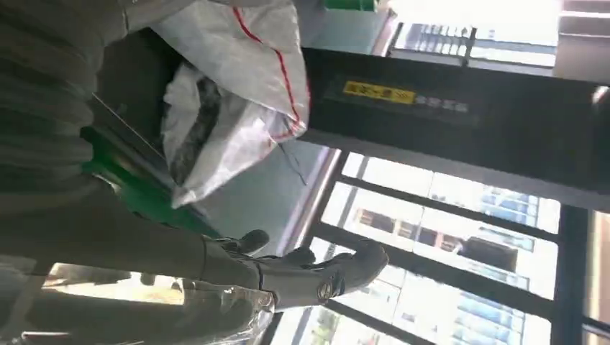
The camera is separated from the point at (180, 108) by 34.8 cm.
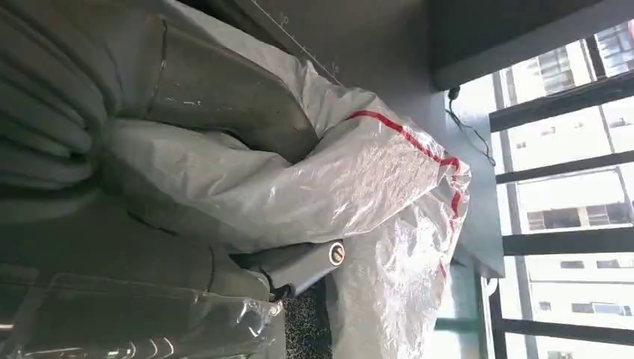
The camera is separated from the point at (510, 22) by 32.7 cm.
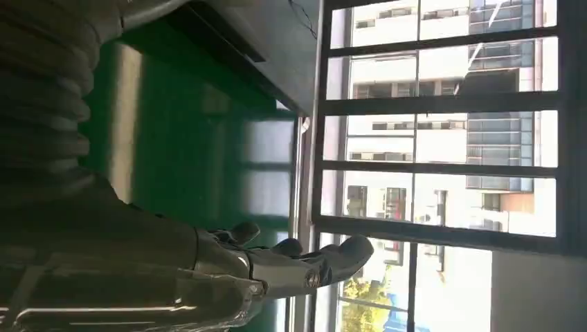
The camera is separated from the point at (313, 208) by 291.0 cm.
